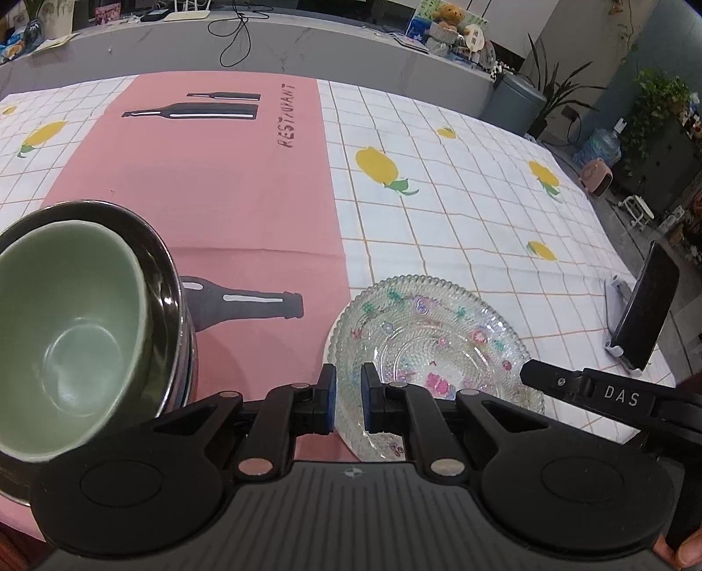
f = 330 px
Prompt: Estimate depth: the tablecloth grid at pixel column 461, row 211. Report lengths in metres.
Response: 0.332

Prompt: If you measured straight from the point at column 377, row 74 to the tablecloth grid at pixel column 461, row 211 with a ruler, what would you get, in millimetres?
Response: 1267

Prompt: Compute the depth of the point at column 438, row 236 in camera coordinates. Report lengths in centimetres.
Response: 29.7

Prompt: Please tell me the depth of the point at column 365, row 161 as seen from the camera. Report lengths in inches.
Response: 13.0

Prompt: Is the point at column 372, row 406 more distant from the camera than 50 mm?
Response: Yes

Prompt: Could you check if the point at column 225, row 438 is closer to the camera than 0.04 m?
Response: No

